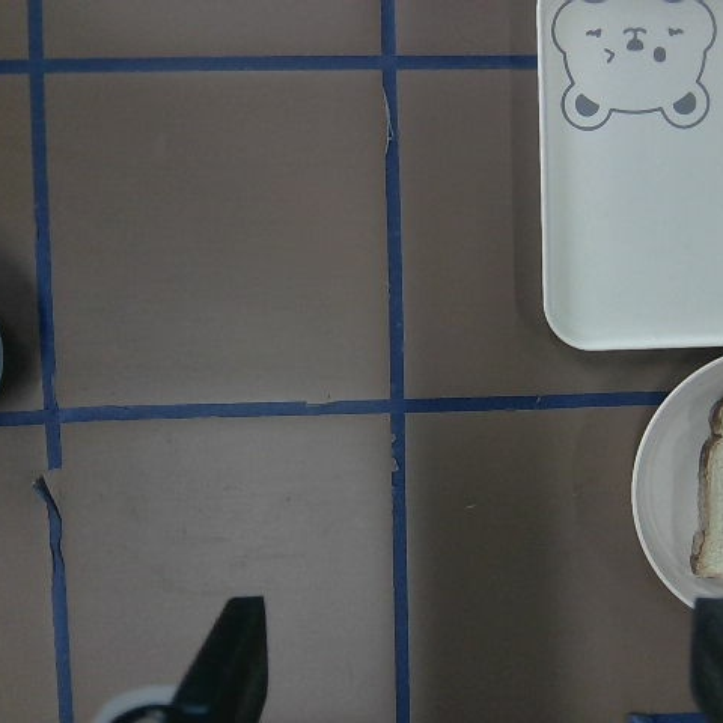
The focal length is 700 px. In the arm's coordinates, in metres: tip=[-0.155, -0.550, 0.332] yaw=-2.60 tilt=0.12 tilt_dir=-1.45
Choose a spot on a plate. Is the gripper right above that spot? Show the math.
Plate: at (668, 455)
Where the gripper would land: (419, 442)
Offset right in the image ≈ 0.177 m
Offset up in the image ≈ -0.013 m
Image right, in the arm's axes = (cos(yaw), sin(yaw)) = (cos(-2.60), sin(-2.60)) = (-0.857, -0.516)
Image up, in the arm's axes = (-sin(yaw), cos(yaw)) = (0.516, -0.857)
Move = offset right * image right + offset up * image up = 0.177 * (-0.857, -0.516) + (-0.013) * (0.516, -0.857) = (-0.158, -0.080) m
New position = tip + move = (-0.155, -0.550) + (-0.158, -0.080) = (-0.313, -0.630) m
Length of the move = sqrt((-0.158)^2 + (-0.080)^2) = 0.177 m
Lined up (within 0.02 m)? 0.177 >= 0.02, so no
